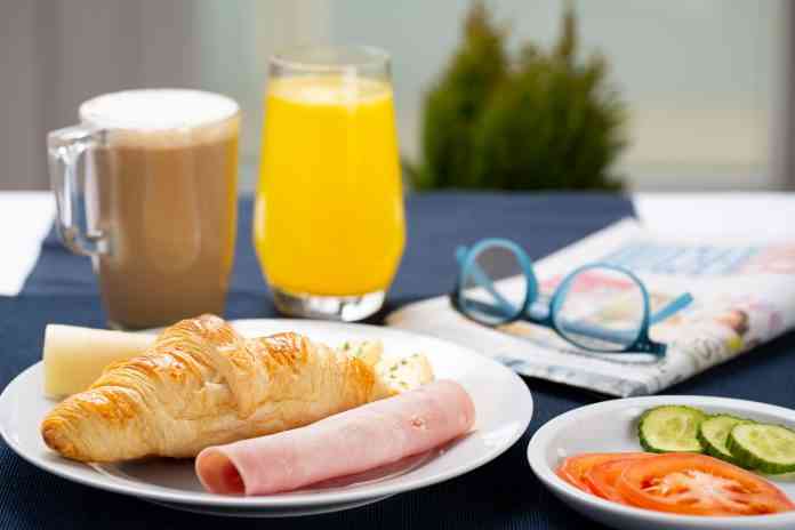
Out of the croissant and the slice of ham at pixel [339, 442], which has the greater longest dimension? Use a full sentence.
Comparing the real dimensions of the croissant and the slice of ham at pixel [339, 442], the bigger is the croissant.
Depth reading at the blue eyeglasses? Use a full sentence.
The blue eyeglasses lies at roughly 101.3 cm from the camera.
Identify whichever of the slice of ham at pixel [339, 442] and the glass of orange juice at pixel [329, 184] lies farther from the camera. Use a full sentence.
Of the slice of ham at pixel [339, 442] and the glass of orange juice at pixel [329, 184], the camera is farther from the glass of orange juice.
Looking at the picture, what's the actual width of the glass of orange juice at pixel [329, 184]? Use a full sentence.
The glass of orange juice at pixel [329, 184] measures 7.1 cm across.
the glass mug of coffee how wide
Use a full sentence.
To grasp the glass mug of coffee, the gripper must open about 8.8 cm.
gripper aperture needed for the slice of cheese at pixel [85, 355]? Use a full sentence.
The real-world width of the slice of cheese at pixel [85, 355] is close to 2.5 cm.
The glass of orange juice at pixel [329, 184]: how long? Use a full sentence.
Lengthwise, the glass of orange juice at pixel [329, 184] comes in at around 13.8 cm.
